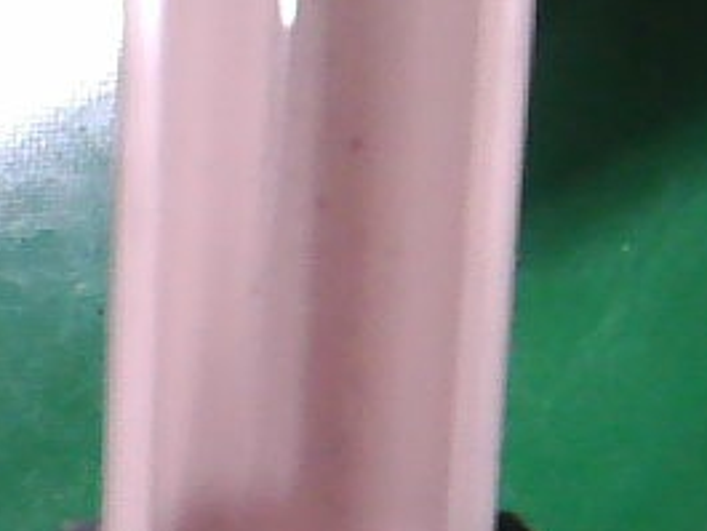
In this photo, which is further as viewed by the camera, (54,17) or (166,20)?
(54,17)

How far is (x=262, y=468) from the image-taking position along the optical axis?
0.107 metres

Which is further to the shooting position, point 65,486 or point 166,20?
point 65,486

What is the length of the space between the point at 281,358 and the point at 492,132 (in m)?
0.025

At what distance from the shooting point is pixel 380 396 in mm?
105

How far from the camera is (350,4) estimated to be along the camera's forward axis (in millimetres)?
105

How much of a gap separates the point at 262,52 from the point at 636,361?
12.0cm

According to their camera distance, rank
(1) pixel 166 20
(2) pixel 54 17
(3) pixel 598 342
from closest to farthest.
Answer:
1. (1) pixel 166 20
2. (2) pixel 54 17
3. (3) pixel 598 342

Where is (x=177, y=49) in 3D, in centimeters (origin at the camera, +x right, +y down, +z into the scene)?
(-1.4, -1.7, 10.1)

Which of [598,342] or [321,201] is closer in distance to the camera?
[321,201]

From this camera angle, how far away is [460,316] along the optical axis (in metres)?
0.103

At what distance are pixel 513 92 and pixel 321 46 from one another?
0.016 meters

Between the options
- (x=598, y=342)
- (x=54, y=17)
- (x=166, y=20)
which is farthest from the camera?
(x=598, y=342)

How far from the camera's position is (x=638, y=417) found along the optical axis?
21.3cm

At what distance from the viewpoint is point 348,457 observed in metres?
0.107

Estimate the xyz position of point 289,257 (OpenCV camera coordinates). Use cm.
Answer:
(-0.5, -0.1, 10.8)

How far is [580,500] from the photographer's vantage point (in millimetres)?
221

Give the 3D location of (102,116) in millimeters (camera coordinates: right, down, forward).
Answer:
(-37, -22, 192)

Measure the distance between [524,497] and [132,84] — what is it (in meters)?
0.139

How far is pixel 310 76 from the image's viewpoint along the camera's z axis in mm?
106

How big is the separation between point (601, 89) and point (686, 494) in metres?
0.073

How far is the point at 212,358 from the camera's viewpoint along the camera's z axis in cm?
10.4
